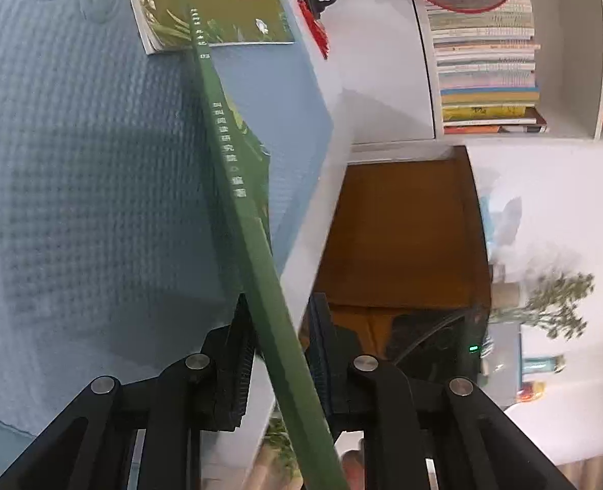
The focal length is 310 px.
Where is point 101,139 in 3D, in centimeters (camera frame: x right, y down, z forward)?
(-9.5, -4.9, 12.2)

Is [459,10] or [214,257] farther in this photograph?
[459,10]

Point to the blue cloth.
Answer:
(30, 167)

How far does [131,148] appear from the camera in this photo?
5.47 inches

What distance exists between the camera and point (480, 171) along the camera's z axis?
23.55 inches

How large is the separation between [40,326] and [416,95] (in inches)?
24.50

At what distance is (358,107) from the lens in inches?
22.55

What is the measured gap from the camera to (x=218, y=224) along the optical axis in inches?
8.09

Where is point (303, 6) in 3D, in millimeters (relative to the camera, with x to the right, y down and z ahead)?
(9, -344, 361)

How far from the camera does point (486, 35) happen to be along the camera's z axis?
410 mm

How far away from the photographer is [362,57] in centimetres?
48.9

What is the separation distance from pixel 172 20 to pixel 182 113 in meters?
0.064

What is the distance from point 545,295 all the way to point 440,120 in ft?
2.242

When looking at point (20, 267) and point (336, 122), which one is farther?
point (336, 122)

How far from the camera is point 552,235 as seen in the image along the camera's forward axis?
651 millimetres

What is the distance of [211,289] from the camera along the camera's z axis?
199 millimetres

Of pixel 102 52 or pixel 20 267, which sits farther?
pixel 102 52

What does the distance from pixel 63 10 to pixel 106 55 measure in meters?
0.037
